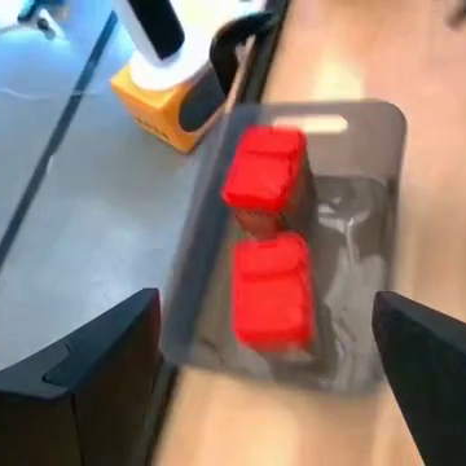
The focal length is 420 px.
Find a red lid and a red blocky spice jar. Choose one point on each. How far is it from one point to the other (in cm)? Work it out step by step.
Red lid: at (271, 266), depth ≈ 25.1 cm
Red blocky spice jar: at (268, 193), depth ≈ 27.3 cm
Gap in the image plane ≈ 4.6 cm
Depth gap = 27.3 - 25.1 = 2.2 cm
Distance = √(gap in the image plane² + depth gap²) = √(4.6² + 2.2²) = 5.1 cm
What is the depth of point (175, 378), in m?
0.33
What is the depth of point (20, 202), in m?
1.76
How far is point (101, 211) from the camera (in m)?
1.59
